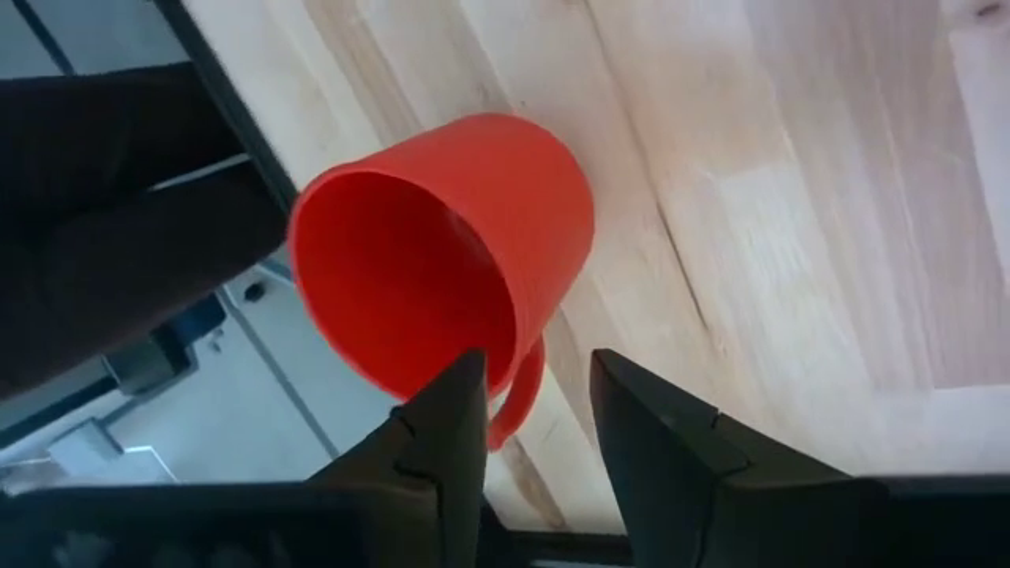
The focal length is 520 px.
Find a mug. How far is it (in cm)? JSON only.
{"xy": [444, 226], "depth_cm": 22.9}
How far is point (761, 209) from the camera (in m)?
0.190
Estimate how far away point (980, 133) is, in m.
0.153
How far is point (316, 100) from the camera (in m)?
0.262
